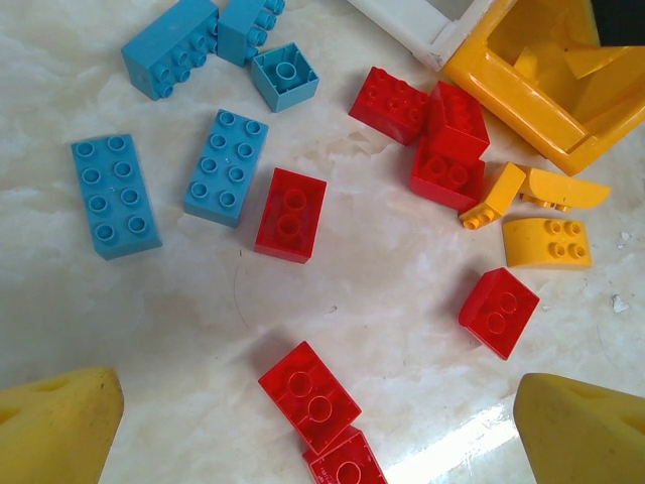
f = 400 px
> Relative to the red lego at <496, 313>, which way, right or left in the camera view, is the gripper's sideways misalignment?
Left
> Which way should the camera turn, left or right, for the yellow lego at <536, 242> to still be visible after whatever is at the centre of the current view has left the frame?
Right
